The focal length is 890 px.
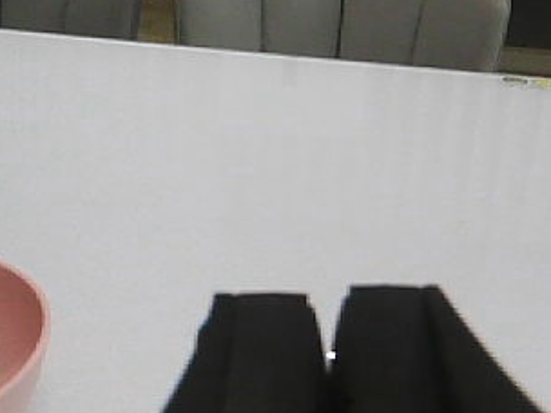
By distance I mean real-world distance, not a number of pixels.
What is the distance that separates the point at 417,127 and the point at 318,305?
11.49 inches

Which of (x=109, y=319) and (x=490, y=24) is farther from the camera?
(x=490, y=24)

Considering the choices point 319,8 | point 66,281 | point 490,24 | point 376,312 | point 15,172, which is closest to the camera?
point 376,312

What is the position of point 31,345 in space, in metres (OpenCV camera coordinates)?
(-0.101, 0.057, 0.384)

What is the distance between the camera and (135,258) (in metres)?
0.528

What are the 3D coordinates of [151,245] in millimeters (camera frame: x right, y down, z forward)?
(-74, 23, 542)

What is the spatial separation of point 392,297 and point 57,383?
0.342 meters

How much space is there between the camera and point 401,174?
0.661m

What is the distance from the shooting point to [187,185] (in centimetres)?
61.7

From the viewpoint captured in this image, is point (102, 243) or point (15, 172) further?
point (15, 172)

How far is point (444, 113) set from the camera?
0.781 meters

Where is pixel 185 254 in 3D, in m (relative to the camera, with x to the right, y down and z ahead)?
(-0.053, 0.028, 0.536)

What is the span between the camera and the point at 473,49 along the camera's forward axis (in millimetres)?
1151

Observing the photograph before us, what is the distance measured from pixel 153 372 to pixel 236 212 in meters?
0.171

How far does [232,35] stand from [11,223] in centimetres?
72.4

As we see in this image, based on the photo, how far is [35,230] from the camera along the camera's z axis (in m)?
0.550

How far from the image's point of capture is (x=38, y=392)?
41.8 centimetres

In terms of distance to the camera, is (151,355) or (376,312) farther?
(151,355)

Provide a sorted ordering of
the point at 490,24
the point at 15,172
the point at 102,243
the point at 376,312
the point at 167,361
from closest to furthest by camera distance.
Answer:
the point at 376,312 < the point at 167,361 < the point at 102,243 < the point at 15,172 < the point at 490,24

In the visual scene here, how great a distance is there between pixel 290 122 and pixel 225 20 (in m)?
0.517

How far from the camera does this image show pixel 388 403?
3.51 inches

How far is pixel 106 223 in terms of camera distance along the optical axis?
0.563 m
